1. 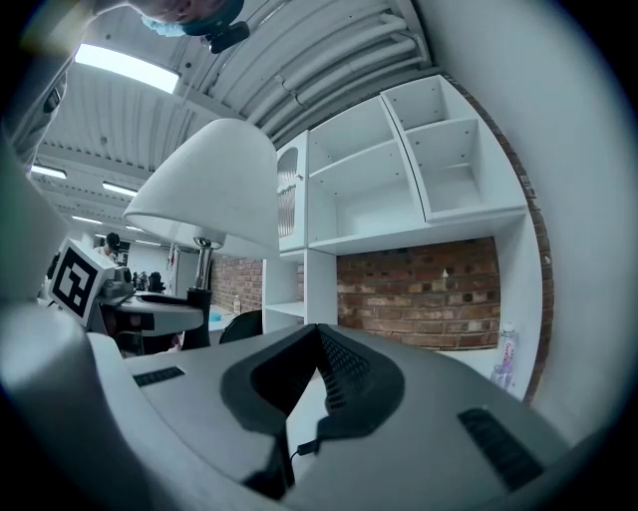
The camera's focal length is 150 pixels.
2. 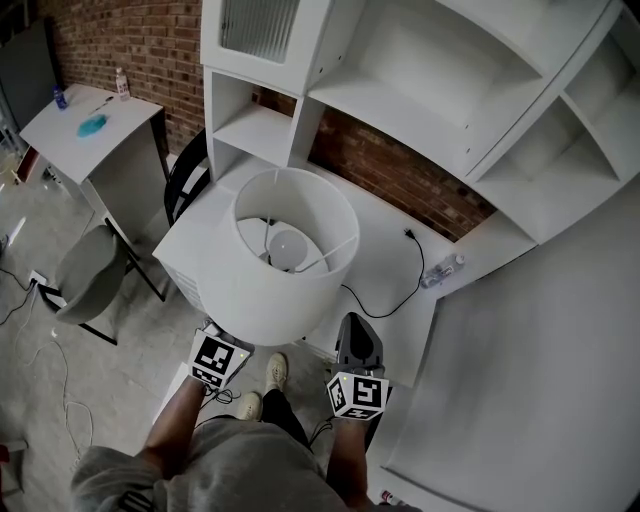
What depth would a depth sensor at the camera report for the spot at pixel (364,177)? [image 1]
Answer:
The spot at pixel (364,177) appears at a camera distance of 613 mm.
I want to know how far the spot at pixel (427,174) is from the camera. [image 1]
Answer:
The spot at pixel (427,174) has a depth from the camera of 531 mm.
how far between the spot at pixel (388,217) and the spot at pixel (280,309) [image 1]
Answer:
The estimated distance from the spot at pixel (280,309) to the spot at pixel (388,217) is 620 mm.
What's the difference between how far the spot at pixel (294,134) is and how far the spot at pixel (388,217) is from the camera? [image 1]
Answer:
The distance from the camera to the spot at pixel (294,134) exceeds that to the spot at pixel (388,217) by 674 mm.
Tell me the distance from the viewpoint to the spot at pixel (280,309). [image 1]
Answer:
Measured from the camera, the spot at pixel (280,309) is 602 mm away.
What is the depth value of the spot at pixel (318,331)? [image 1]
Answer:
The camera's distance to the spot at pixel (318,331) comes out to 94 mm.
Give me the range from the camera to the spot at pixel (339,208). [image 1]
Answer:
The distance between the lens and the spot at pixel (339,208) is 789 mm.
